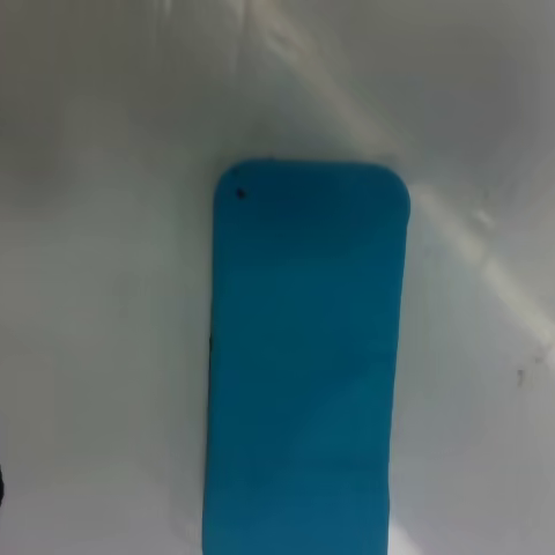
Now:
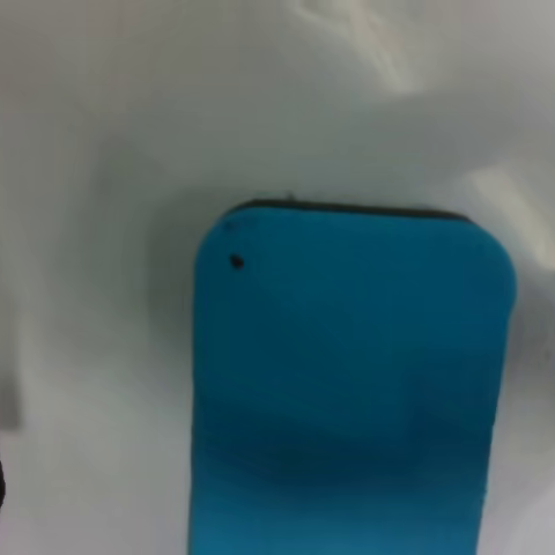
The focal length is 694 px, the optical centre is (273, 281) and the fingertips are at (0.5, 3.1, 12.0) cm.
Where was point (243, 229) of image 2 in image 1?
[244, 173]
